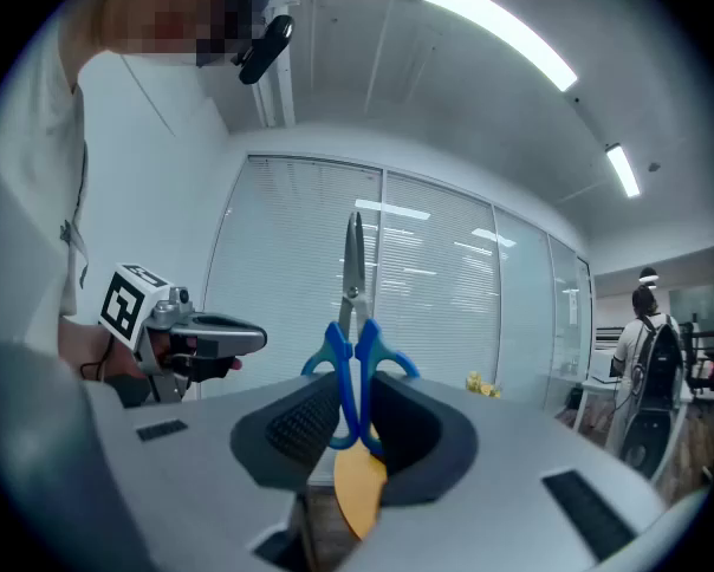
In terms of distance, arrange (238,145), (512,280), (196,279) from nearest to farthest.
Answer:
1. (196,279)
2. (238,145)
3. (512,280)

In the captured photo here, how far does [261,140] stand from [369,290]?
1.515 m

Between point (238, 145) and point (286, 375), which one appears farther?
point (238, 145)

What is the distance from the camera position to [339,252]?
43.80 inches

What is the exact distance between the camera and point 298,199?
1118mm

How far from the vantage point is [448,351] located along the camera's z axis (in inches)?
45.36

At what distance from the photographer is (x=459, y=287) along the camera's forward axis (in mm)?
1226

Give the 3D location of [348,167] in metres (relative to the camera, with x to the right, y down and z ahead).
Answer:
(-0.064, -0.908, 1.212)

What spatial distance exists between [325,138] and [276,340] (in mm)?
1568

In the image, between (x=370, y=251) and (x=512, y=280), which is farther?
(x=512, y=280)

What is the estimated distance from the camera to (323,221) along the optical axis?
1124 mm

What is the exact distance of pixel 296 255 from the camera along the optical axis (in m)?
1.066

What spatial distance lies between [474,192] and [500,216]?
37.0cm

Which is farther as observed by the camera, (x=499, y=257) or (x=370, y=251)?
(x=499, y=257)

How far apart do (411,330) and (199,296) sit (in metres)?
1.415

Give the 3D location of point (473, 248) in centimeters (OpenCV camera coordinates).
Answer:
(94.7, -30.1, 129.4)

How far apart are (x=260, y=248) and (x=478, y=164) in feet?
7.138

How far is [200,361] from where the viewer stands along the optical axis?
0.163 m

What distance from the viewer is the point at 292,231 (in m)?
1.084

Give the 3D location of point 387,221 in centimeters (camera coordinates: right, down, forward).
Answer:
(21.2, -45.1, 119.9)

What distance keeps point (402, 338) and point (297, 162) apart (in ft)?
4.871

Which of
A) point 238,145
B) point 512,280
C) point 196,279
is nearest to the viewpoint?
point 196,279

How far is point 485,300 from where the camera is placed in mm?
1248
